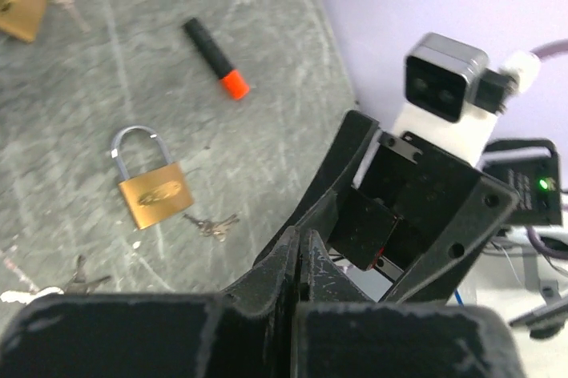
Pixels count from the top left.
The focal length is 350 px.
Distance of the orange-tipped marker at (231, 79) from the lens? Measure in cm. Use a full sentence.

The distance between the lens and the orange-tipped marker at (231, 79) is 44.3cm.

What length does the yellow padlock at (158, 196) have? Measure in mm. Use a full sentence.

Judging from the image, the yellow padlock at (158, 196) is about 99mm long.

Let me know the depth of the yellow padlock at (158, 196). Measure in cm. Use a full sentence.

Looking through the camera, the yellow padlock at (158, 196) is about 35.5cm away.

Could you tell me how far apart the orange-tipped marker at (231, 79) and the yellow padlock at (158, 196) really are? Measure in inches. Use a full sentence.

In the real scene, the orange-tipped marker at (231, 79) and the yellow padlock at (158, 196) are separated by 7.1in, point to point.

